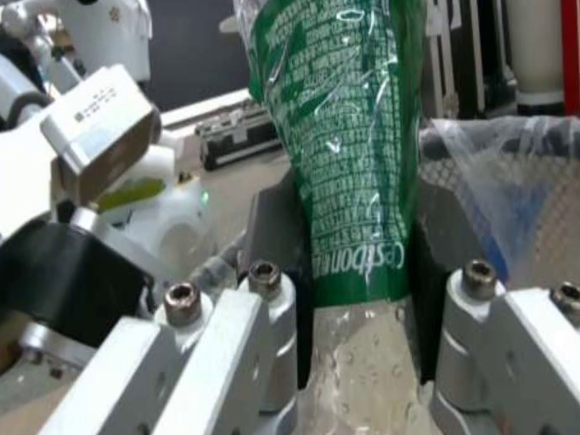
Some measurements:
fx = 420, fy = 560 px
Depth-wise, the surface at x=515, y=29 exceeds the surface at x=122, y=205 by 0.75 m.
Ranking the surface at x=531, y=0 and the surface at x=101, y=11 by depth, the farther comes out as the surface at x=531, y=0.
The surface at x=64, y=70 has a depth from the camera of 1.37 m.
